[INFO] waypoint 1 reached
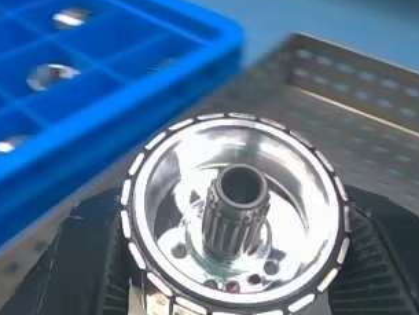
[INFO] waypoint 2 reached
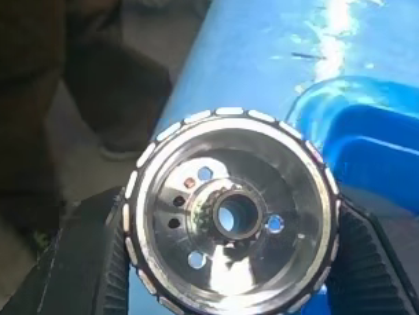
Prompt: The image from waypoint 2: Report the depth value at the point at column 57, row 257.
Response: roughly 7.5 centimetres

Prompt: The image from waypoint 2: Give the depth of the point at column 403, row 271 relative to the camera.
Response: roughly 7.2 centimetres

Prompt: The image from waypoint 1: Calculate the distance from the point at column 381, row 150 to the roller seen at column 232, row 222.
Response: roughly 29.2 centimetres

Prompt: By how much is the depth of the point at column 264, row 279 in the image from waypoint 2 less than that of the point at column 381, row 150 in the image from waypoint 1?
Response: 26.2 centimetres

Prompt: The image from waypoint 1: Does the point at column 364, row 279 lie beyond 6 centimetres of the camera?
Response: yes

